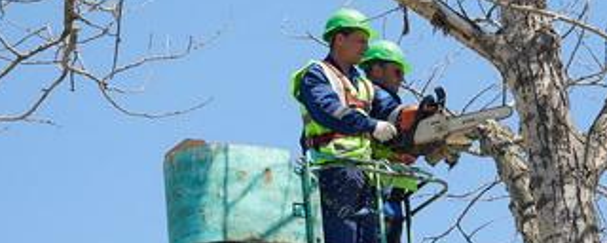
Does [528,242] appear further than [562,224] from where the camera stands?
Yes

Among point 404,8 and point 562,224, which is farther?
point 404,8

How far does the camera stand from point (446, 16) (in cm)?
1726

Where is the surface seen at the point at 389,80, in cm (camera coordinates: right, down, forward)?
(40, -19, 1829)

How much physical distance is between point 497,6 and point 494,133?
266 cm

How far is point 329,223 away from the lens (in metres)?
16.7

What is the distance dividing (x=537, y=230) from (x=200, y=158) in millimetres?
1584

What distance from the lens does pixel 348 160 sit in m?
16.4

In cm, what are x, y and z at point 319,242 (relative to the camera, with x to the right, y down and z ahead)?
(7, 49, 1610)

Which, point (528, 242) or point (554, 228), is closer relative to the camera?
point (554, 228)

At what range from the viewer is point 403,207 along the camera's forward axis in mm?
17306

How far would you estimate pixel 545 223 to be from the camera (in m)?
15.3

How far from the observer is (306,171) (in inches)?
643

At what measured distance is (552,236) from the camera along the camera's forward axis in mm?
15172

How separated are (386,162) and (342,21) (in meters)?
1.18

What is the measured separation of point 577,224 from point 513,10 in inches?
53.9

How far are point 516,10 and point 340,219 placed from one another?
1.26 meters

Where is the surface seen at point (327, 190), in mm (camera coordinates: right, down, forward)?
(100, 292, 16706)

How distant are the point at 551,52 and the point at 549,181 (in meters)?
0.77

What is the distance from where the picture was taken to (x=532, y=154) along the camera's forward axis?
15.6 metres

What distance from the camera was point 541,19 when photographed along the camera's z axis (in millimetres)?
16153
